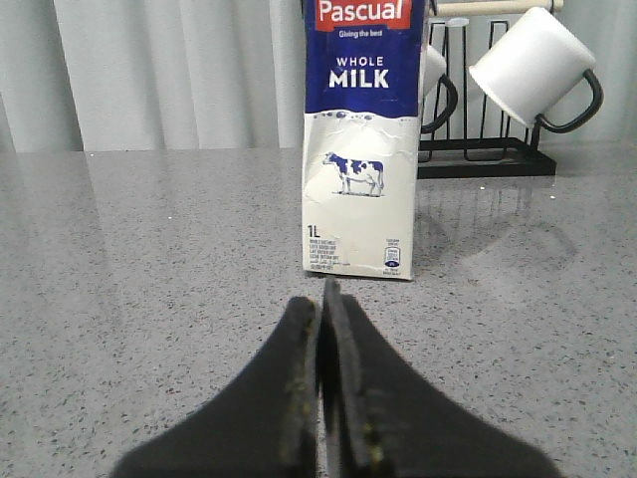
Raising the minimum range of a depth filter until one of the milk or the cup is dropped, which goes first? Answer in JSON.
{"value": "the milk"}
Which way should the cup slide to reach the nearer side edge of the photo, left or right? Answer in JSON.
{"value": "right"}
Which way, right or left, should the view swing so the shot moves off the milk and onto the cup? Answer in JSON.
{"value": "right"}
